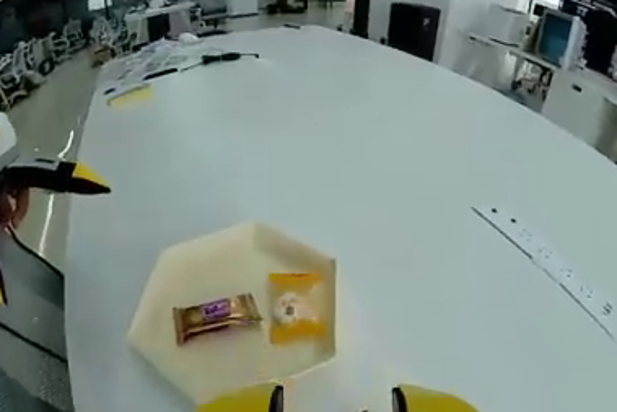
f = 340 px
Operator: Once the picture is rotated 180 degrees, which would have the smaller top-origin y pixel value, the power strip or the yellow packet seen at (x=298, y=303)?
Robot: the yellow packet
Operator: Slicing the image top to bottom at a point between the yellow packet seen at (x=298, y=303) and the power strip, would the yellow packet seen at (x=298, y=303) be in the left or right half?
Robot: left
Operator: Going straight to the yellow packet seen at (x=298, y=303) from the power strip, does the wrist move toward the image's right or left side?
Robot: left
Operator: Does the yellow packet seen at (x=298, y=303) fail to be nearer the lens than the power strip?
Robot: no
